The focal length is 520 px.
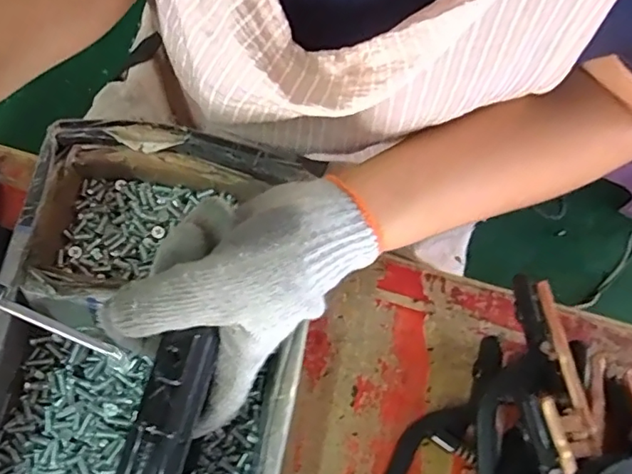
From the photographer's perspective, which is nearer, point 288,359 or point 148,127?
point 288,359

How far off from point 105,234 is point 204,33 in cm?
15.5

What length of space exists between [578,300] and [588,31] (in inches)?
42.39

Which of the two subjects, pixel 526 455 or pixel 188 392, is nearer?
pixel 188 392

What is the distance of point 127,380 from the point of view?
0.987 feet

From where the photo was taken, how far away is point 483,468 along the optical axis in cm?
30.3

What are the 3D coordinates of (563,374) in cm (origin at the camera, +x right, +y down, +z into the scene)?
(13.4, 7.7, 31.2)

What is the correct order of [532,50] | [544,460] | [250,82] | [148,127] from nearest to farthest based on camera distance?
1. [250,82]
2. [532,50]
3. [544,460]
4. [148,127]

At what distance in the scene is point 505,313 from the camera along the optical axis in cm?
36.7

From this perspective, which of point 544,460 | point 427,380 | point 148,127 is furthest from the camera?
point 427,380

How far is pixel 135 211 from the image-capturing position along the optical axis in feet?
1.082

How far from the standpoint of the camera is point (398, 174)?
11.97 inches

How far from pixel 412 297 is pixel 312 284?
0.422 feet

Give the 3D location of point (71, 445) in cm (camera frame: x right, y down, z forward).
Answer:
(-14.6, 12.5, 28.6)

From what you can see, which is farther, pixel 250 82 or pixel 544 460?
pixel 544 460

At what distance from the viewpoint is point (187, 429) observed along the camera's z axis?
0.783 feet

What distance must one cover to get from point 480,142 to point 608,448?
184mm

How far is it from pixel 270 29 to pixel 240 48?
0.018 metres

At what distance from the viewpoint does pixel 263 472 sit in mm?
255

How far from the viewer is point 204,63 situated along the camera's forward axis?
240 millimetres

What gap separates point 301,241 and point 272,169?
8.4cm

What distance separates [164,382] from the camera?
23.7cm

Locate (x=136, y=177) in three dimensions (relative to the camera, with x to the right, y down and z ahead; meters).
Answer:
(-0.121, -0.039, 0.335)
